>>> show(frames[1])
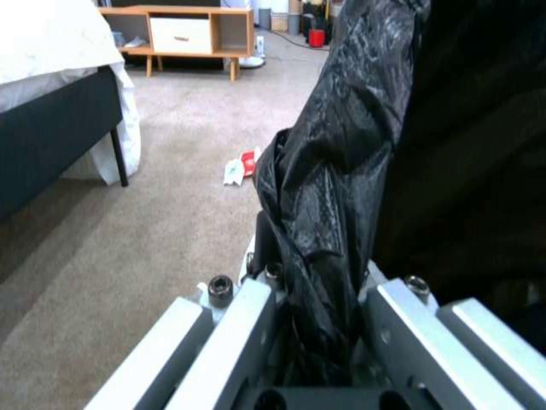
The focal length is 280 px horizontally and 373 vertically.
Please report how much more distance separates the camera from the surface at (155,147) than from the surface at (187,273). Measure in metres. Around 0.561 m, I think.
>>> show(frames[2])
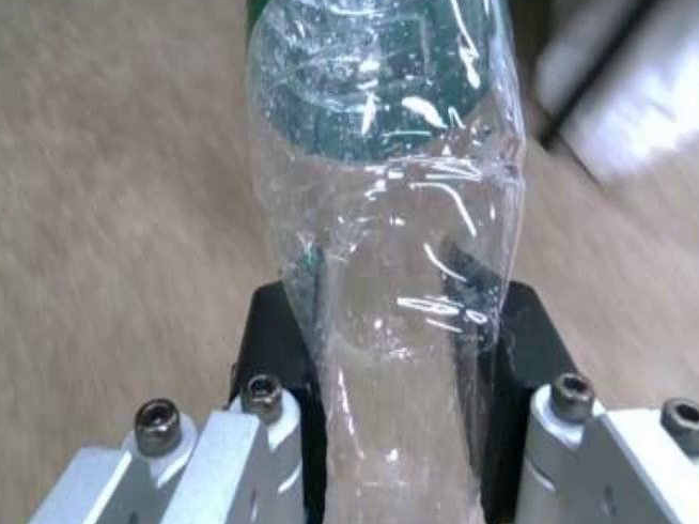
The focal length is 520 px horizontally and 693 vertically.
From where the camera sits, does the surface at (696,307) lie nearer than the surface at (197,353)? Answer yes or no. No
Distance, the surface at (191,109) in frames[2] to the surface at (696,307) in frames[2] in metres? I get 0.595 m.
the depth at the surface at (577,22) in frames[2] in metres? 0.620 m or so.
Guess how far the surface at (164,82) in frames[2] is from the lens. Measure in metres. It's about 0.419 m away.
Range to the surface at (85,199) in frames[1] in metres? Around 1.011 m.
